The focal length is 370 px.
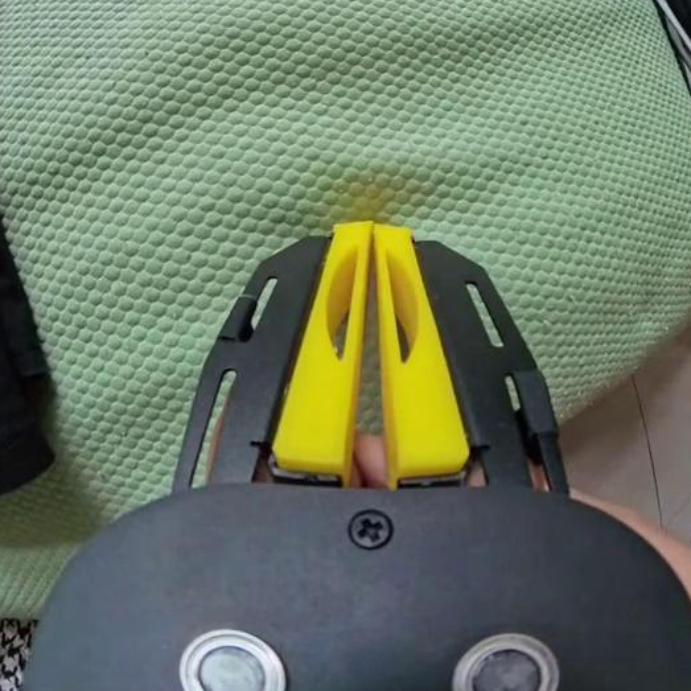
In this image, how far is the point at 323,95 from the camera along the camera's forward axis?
12.6 cm

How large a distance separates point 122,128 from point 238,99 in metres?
0.05

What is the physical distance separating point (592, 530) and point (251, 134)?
156mm

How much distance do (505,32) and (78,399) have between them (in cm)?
26.2

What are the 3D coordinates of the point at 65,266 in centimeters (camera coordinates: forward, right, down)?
(12.4, -11.4, -2.4)

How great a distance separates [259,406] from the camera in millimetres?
76

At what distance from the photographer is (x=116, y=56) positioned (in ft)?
0.35

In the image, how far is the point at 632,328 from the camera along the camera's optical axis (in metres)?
0.17

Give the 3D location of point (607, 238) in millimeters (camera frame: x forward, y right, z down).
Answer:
(149, 129, -46)

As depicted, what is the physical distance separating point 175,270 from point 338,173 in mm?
74

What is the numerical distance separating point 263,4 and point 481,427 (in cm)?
17.7

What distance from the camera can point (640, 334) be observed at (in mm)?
171

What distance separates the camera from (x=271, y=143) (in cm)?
12.6

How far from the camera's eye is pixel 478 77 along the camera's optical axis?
0.433ft

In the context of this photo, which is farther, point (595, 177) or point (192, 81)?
point (595, 177)

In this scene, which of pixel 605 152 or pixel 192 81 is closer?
pixel 192 81

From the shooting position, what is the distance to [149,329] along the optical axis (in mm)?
134

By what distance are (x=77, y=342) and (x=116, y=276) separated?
0.03 metres

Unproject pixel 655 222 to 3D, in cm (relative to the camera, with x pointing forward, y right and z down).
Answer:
(15.1, 17.2, -5.7)

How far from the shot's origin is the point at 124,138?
0.383ft
